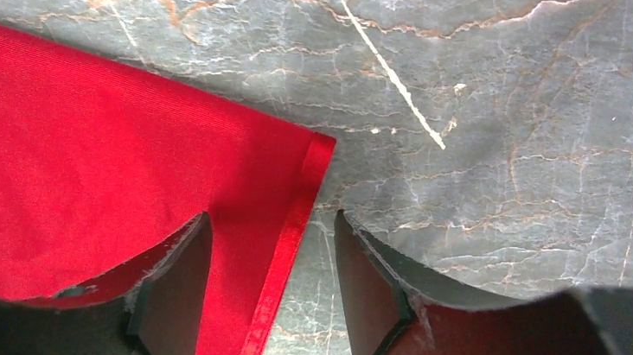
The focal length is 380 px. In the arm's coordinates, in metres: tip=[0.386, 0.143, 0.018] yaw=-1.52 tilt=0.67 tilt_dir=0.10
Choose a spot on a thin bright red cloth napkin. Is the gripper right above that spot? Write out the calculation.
Thin bright red cloth napkin: at (75, 152)
Going straight down, the gripper lands at: (273, 215)
Error right in the image ≈ -0.082 m
Error up in the image ≈ 0.026 m
Image right, in the arm's axes = (cos(yaw), sin(yaw)) = (cos(-1.52), sin(-1.52)) = (0.051, -0.999)
Image up, in the arm's axes = (-sin(yaw), cos(yaw)) = (0.999, 0.051)
Move = error right · image right + error up · image up = -0.082 · (0.051, -0.999) + 0.026 · (0.999, 0.051) = (0.022, 0.083) m
Target = tip + move = (0.386, 0.143) + (0.022, 0.083) = (0.408, 0.226) m
Distance to move = √(0.022² + 0.083²) = 0.086 m
Lined up (within 0.02 m)? 0.086 ≥ 0.02, so no
